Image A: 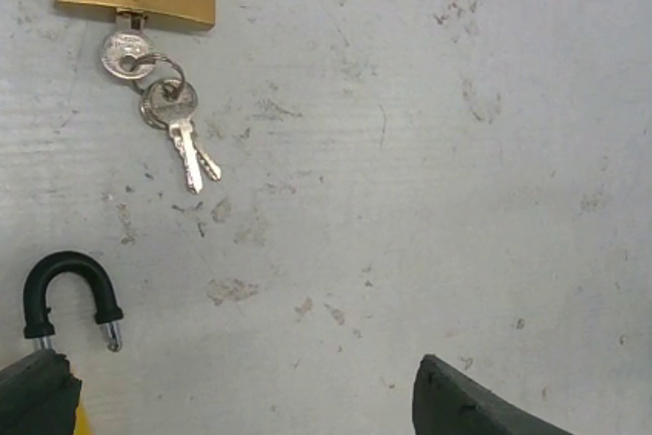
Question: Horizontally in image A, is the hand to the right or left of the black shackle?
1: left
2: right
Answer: 2

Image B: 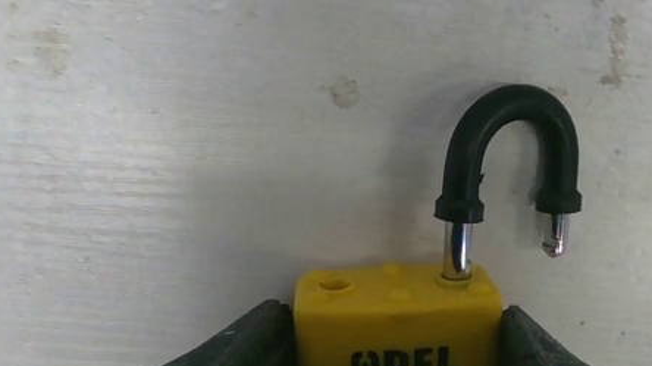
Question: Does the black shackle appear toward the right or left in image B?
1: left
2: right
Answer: 2

